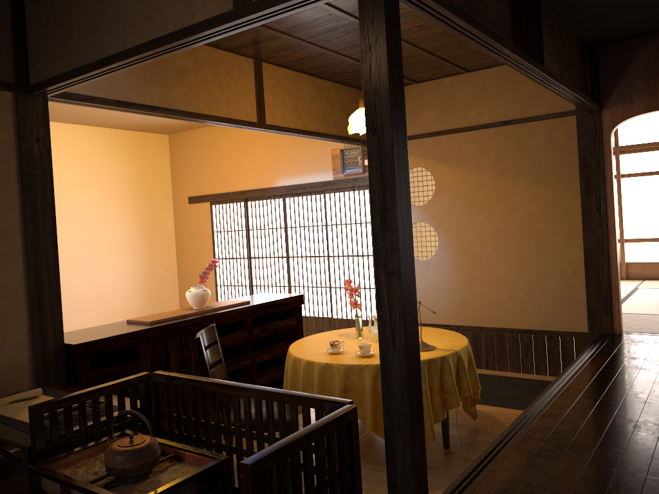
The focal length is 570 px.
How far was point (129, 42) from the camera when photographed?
2759 mm

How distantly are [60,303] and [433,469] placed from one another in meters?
2.51

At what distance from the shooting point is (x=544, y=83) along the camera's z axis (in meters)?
3.86

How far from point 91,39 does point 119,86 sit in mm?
873

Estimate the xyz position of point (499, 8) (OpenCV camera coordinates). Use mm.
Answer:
(964, -1261, 3231)

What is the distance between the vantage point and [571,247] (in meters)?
5.30

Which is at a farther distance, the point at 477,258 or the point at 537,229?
the point at 477,258

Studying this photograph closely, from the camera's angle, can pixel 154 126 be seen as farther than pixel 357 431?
Yes

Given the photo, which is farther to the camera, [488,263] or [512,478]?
[488,263]

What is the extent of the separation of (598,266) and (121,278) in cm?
589

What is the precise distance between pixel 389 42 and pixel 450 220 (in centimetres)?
421

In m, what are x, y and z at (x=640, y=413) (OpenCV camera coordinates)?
(1.71, 1.01, 3.14)

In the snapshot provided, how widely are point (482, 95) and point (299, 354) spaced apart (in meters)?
3.33

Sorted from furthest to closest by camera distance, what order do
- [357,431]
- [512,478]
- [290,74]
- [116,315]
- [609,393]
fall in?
[116,315], [290,74], [609,393], [512,478], [357,431]

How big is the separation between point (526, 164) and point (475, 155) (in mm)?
518

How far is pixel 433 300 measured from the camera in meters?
6.14

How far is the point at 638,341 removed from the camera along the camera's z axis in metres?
4.80

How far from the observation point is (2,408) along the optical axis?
110 inches

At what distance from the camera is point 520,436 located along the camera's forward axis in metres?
2.92

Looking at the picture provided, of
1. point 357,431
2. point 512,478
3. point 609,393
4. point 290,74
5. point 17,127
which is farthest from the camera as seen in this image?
point 290,74

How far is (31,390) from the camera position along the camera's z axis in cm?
297

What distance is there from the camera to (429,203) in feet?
20.1

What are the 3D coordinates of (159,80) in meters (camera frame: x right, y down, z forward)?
(-1.21, -1.07, 4.07)
